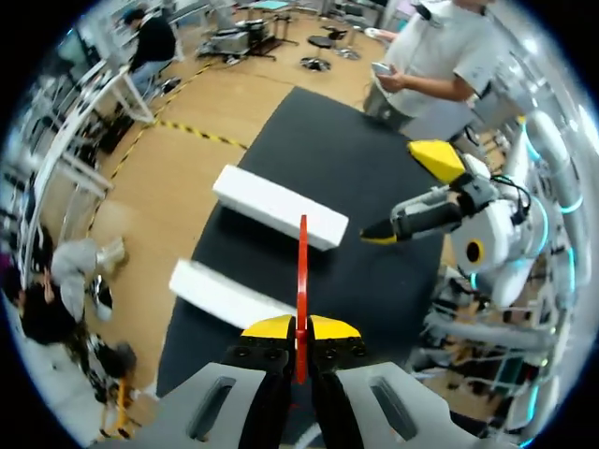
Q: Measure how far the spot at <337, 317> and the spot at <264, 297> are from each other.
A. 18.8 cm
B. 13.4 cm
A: A
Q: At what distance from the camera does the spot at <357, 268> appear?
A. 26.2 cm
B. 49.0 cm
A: B
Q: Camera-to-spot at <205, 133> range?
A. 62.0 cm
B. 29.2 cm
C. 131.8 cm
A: C
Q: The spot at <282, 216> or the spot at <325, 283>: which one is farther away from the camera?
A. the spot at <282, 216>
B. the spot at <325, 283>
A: B
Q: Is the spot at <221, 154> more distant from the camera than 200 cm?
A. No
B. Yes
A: A
